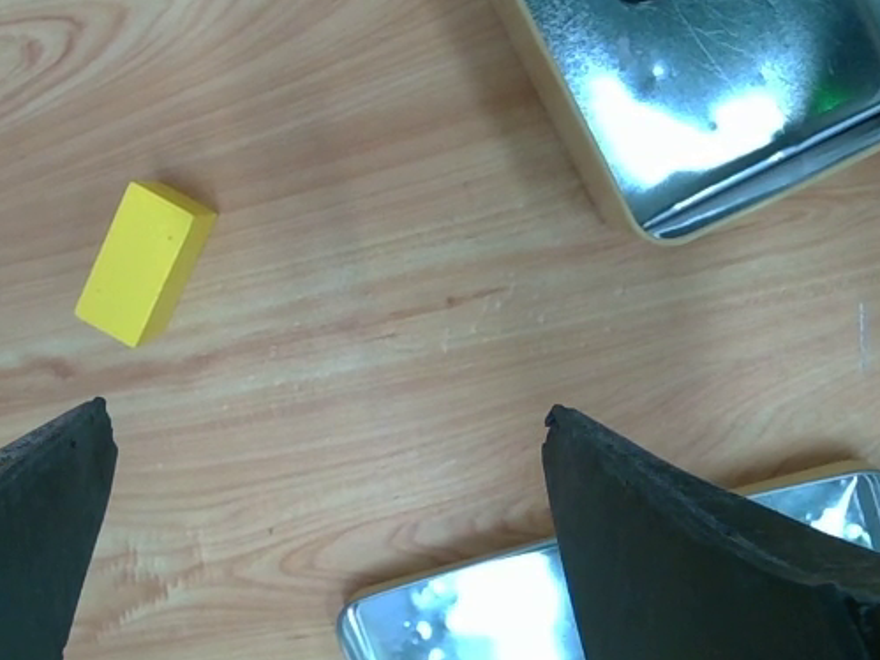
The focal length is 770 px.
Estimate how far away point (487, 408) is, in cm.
26.5
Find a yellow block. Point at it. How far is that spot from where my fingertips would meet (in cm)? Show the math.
Where the fingertips would meet: at (327, 421), depth ≈ 14.9 cm
Yellow block: at (163, 223), depth ≈ 24.6 cm
Ahead = object depth - fingertip depth = 24.6 - 14.9 = 9.7 cm
Right of the fingertips ≈ -5.4 cm
Down from the fingertips ≈ -5.2 cm
Distance = √(ahead² + right² + down²) = √(9.7² + (-5.4)² + (-5.2)²) = 12.3 cm
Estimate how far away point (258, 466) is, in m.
0.283
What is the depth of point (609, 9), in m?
0.232
